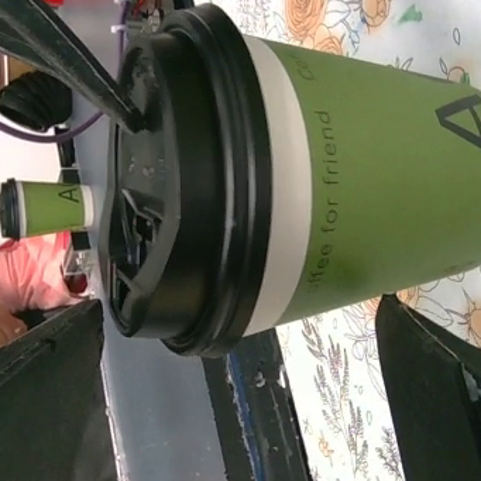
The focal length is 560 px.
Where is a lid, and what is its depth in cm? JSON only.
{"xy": [189, 192], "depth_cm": 11.1}
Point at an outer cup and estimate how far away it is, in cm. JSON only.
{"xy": [35, 208], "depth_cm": 76.2}
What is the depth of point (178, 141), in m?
0.111
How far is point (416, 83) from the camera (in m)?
0.156
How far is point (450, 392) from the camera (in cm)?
9.8
